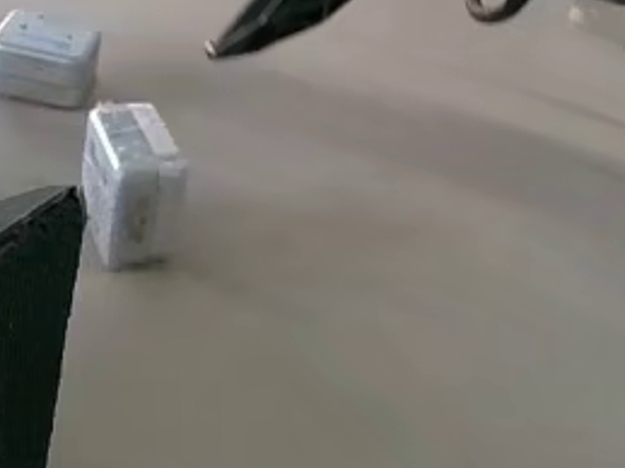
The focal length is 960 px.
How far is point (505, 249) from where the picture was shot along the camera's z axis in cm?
36.7

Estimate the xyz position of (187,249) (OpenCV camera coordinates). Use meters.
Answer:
(-0.042, 0.005, 0.326)

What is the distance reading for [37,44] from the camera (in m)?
0.378

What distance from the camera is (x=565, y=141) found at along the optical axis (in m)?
0.461

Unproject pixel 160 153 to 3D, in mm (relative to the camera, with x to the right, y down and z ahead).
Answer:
(-47, -25, 296)

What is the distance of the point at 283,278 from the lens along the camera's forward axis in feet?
1.063

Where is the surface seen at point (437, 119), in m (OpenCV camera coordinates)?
(0.059, -0.054, 0.451)

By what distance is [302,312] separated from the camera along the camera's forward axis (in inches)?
12.25

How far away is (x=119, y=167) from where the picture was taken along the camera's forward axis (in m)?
0.289

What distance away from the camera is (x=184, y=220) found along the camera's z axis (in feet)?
1.111

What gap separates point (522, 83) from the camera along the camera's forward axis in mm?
512

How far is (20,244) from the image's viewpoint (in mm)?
82
